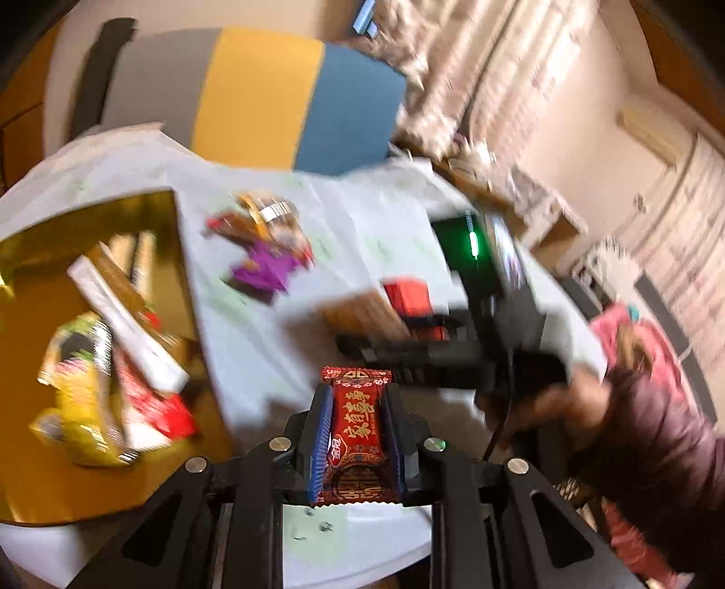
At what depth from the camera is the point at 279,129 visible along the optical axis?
784mm

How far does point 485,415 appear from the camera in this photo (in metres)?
0.184

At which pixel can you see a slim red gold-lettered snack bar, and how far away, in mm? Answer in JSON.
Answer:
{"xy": [356, 435], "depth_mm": 96}

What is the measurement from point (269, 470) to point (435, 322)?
0.214m

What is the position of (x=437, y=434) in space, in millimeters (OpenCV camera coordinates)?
(70, 102, 218)

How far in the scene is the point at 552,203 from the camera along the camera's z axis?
138.4 cm

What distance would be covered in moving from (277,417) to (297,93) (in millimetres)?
1001

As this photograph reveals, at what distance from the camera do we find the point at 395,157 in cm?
98.5

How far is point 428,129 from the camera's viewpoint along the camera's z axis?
42.61 inches

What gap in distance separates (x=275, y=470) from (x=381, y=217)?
0.455 m

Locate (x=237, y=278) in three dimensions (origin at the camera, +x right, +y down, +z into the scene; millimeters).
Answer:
(-114, -37, 249)

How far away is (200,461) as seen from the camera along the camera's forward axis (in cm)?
6.6

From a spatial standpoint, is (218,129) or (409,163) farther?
(409,163)

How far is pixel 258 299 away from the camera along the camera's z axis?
243 millimetres

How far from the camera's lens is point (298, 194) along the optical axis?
40.9 centimetres

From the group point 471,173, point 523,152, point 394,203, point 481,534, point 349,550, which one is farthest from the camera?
point 523,152

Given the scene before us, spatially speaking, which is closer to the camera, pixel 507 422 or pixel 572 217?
pixel 507 422

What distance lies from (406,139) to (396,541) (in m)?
1.422
